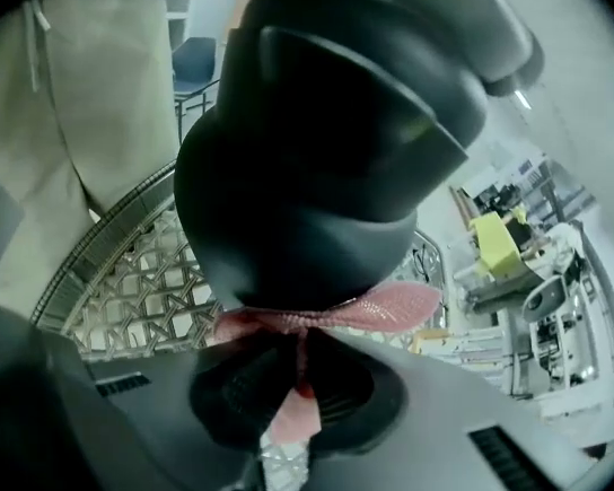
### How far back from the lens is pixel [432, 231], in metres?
Somewhere near 1.903 m.

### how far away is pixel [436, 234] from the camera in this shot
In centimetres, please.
Roughly 192.1 cm.

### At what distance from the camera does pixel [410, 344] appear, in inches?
Close to 9.6 in.

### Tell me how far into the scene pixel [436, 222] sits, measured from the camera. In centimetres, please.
That's 209.2 cm.

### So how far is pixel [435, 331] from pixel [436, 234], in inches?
Around 89.1 in.

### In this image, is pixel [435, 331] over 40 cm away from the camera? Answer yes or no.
No.

